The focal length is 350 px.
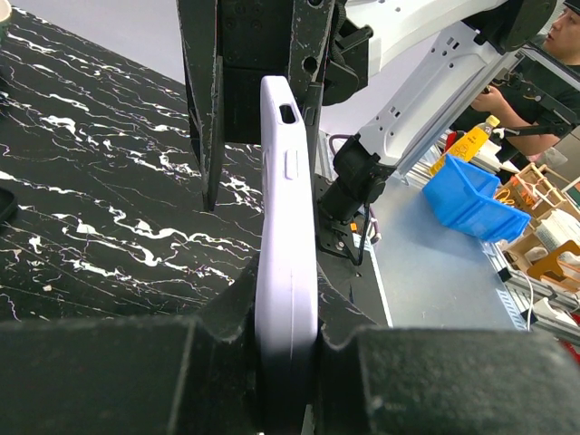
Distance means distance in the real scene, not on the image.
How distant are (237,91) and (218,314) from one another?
0.170m

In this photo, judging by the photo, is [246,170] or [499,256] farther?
[499,256]

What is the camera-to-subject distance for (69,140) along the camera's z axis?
45.9cm

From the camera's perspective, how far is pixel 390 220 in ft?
2.422

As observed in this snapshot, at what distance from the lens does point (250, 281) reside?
110mm

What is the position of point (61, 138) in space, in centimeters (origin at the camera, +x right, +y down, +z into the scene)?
(-30.0, -10.8, 45.5)

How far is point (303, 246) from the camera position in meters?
0.081

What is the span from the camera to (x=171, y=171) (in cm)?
51.5

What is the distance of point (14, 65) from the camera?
1.659 feet

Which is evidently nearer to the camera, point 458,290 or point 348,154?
point 348,154

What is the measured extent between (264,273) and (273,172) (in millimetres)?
34

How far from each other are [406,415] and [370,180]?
51.9 centimetres

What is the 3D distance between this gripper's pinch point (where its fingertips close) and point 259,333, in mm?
75

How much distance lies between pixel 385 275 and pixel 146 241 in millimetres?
386

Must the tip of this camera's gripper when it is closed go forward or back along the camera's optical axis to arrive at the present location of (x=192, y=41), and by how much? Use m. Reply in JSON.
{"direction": "forward", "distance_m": 0.033}

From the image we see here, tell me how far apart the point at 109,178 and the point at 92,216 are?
0.226 ft

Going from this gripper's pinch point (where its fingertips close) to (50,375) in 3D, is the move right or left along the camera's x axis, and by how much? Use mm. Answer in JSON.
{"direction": "left", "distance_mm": 19}

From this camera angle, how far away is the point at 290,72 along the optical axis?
0.188 m

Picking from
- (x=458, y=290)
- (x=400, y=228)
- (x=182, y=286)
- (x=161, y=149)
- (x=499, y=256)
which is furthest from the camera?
(x=499, y=256)

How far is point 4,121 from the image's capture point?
0.430 metres

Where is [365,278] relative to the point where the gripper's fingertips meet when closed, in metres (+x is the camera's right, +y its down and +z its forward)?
(0.119, 0.072, 0.408)

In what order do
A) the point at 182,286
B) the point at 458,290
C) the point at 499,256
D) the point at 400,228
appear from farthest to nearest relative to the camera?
the point at 499,256, the point at 400,228, the point at 458,290, the point at 182,286

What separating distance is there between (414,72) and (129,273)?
0.434 metres

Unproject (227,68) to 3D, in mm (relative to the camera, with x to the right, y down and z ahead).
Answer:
(-38, -91, 210)

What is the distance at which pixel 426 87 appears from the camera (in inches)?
18.06

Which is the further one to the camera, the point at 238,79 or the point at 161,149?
the point at 161,149

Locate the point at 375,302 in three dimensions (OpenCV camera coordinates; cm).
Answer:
(12.7, 12.3, 53.1)
